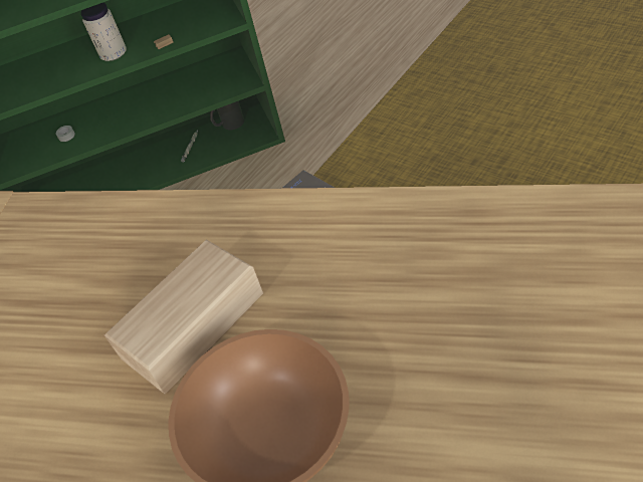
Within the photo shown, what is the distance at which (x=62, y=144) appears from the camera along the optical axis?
1.999 meters

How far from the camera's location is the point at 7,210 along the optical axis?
0.512 metres

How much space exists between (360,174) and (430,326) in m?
0.581

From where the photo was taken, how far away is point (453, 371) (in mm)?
369

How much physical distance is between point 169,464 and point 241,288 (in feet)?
0.333

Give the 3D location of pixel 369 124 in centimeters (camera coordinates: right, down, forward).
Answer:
(6.8, -16.6, 101.7)

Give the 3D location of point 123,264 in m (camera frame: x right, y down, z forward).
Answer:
(-0.128, 0.015, 0.457)

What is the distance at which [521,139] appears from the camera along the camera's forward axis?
945mm

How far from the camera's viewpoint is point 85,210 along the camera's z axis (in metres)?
0.498

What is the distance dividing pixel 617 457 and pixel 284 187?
1.883 feet

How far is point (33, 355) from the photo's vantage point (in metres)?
0.421

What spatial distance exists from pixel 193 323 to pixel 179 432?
62 millimetres

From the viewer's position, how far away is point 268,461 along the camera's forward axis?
0.349 m

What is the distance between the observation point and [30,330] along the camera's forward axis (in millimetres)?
434

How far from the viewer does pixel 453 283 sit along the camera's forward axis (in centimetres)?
40.5

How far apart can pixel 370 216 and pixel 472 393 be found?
0.136 m

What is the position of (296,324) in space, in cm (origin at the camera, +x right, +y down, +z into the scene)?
(-1.4, 4.7, 40.4)
